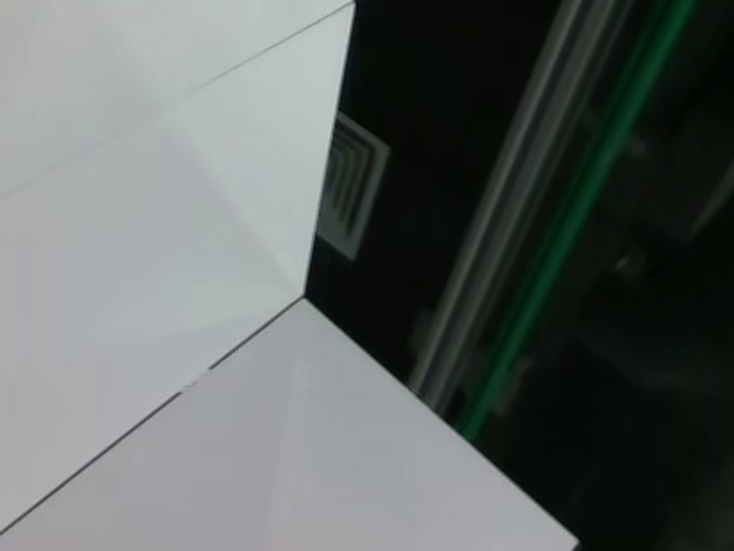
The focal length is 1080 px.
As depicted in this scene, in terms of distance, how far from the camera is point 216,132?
2.857 feet

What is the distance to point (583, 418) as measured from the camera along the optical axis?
319.8 centimetres

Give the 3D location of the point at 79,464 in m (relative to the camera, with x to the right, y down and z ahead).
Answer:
(-0.268, 0.176, 1.006)

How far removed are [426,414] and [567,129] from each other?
4.621ft

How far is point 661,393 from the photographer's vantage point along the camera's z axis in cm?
296.1

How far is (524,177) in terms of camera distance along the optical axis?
2542 mm

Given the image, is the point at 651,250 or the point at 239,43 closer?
the point at 239,43

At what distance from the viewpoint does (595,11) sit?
7.283 feet

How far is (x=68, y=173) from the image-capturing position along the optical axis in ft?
2.440

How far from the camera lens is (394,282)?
322.3 cm

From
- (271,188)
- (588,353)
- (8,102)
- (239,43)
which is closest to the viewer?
(8,102)

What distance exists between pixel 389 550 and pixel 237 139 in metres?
0.430

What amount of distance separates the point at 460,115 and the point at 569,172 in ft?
1.150

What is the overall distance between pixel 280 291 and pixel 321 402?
0.125 m

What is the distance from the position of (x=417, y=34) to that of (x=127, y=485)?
190.7cm

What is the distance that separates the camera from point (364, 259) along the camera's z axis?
10.660ft

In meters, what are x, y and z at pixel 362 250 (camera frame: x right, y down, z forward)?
(-0.013, -0.074, 3.236)

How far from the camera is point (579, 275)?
283.0 cm

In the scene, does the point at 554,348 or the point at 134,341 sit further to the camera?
the point at 554,348

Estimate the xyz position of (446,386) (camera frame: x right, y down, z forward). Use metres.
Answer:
(0.221, 0.310, 3.092)

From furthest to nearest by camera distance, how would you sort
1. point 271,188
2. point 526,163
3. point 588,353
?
point 588,353 > point 526,163 > point 271,188

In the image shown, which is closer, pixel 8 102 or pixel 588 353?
pixel 8 102

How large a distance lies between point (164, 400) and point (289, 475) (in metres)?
0.144
